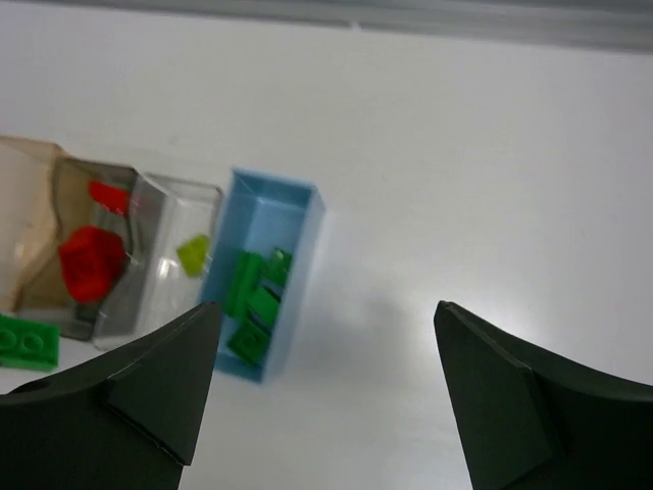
Question: When you look at this photo, can you tell me which of the two, point (56, 21) or point (353, 388), is positioned farther away from the camera that took it?
Answer: Probably point (56, 21).

Question: Tell me the distance between point (56, 21) and point (353, 388).
Answer: Around 54.1 centimeters.

Question: Point (259, 435): more than 60 centimeters from the lens or not?
Answer: no

Question: What is the true 3D distance from point (193, 322) to point (544, 179)?
Answer: It comes to 37.3 centimeters.

